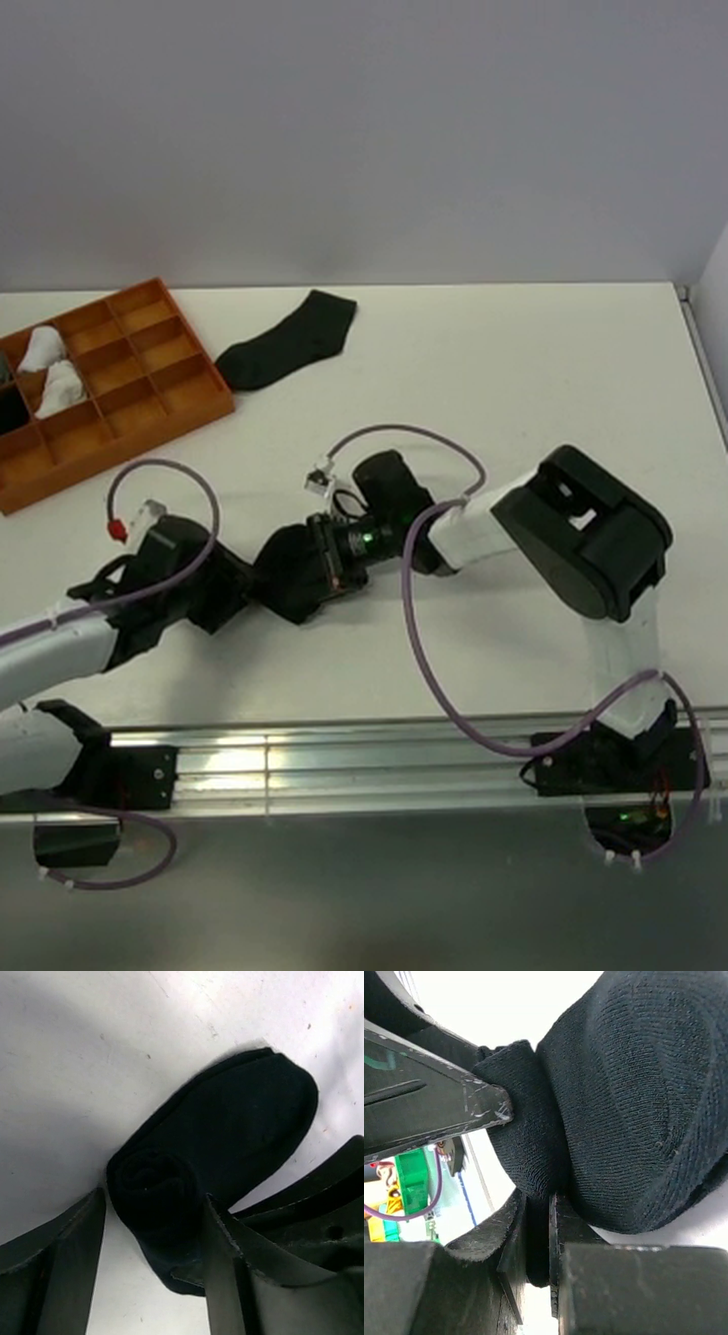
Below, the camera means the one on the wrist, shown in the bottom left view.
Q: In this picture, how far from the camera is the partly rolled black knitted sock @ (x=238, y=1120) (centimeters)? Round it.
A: Close to 18 centimeters.
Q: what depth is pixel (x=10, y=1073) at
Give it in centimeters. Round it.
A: Maybe 10 centimeters.
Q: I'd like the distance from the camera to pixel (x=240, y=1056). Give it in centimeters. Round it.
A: Looks like 17 centimeters.
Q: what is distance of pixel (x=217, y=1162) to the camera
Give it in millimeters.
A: Depth: 187 millimeters.
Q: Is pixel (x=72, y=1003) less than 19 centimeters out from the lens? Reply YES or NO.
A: YES.
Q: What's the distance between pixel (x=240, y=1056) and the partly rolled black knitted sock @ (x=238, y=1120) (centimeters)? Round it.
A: Somewhere around 3 centimeters.
